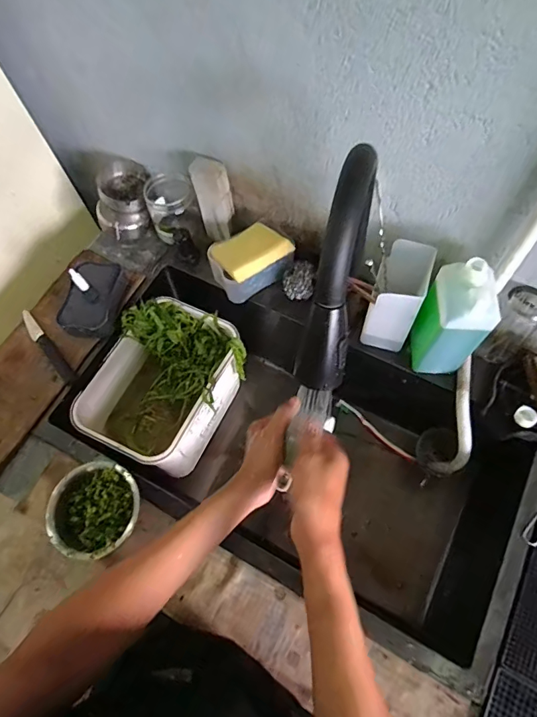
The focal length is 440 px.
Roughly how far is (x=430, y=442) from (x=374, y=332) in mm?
315

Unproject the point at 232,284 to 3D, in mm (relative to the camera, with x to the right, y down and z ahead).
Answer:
(-60, -123, 731)

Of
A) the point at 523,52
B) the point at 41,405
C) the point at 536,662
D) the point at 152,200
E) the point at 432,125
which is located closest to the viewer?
the point at 523,52

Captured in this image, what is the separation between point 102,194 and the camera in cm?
81.2

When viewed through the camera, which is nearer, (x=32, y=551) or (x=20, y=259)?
(x=20, y=259)

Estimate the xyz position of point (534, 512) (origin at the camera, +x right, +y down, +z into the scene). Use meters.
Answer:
(0.372, 0.214, 0.614)

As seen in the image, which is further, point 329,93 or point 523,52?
point 329,93

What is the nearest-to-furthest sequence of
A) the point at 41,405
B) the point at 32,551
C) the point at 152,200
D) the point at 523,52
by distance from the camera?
the point at 523,52 < the point at 41,405 < the point at 152,200 < the point at 32,551

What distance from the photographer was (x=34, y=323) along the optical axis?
77.0 centimetres

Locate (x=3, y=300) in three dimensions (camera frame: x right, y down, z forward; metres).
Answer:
(-0.544, -0.119, 0.903)

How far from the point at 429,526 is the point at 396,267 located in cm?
49.4

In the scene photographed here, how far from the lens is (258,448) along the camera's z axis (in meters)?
0.545

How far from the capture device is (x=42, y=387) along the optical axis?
73.5 cm

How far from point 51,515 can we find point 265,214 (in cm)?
56.8

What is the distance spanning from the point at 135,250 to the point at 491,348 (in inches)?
25.95

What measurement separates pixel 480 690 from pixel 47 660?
49.9 cm

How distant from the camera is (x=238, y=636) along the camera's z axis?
1.879 feet

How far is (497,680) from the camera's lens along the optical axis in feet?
1.793

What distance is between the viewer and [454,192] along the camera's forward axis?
557 millimetres

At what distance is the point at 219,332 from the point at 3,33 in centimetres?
62.3

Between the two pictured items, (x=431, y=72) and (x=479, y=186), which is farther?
(x=479, y=186)

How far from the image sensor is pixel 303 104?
552 millimetres

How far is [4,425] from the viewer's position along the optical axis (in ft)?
2.311
